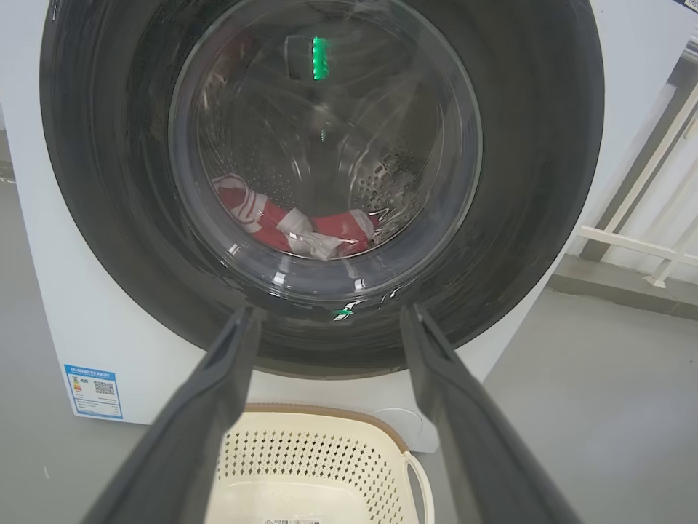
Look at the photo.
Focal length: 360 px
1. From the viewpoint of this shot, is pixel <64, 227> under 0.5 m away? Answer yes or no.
Yes
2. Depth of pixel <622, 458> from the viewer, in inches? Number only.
29
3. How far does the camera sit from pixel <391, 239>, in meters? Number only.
0.47
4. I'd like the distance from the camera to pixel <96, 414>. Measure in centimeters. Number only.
53
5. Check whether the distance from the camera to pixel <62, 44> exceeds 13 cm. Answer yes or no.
Yes
